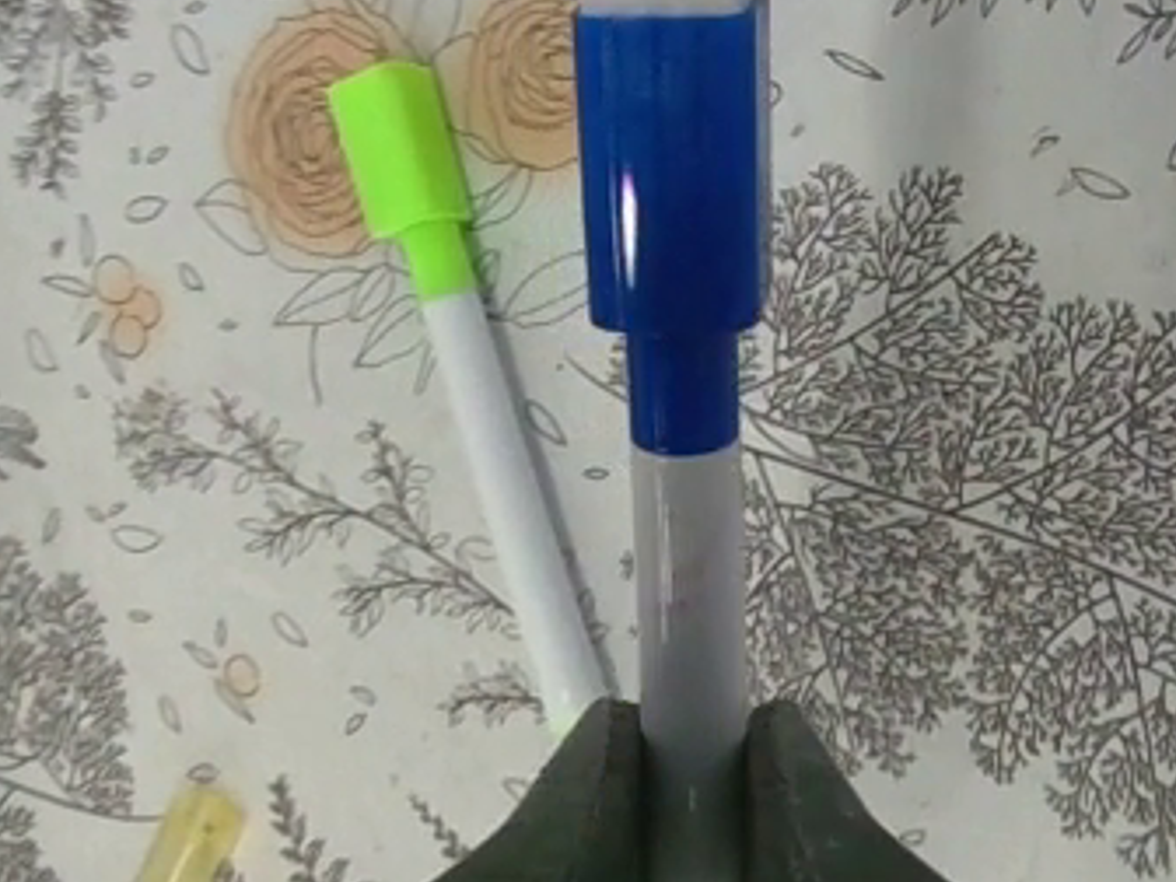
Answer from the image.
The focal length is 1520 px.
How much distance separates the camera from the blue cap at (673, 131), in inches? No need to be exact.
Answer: Roughly 4 inches.
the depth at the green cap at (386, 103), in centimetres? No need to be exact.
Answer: The camera is 22 centimetres from the green cap at (386, 103).
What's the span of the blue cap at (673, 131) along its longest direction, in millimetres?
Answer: Maybe 32 millimetres.
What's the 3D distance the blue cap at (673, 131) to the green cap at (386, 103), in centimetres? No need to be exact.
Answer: I get 13 centimetres.
